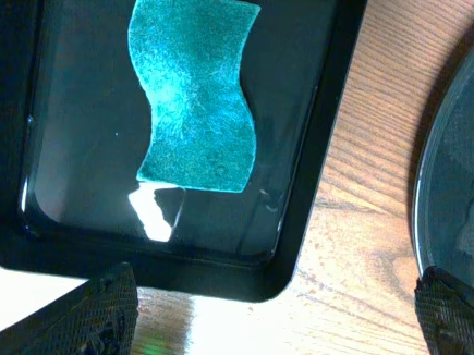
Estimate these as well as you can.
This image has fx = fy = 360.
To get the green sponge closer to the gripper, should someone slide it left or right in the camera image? right
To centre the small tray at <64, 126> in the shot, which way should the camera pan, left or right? left
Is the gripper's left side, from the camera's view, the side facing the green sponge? yes
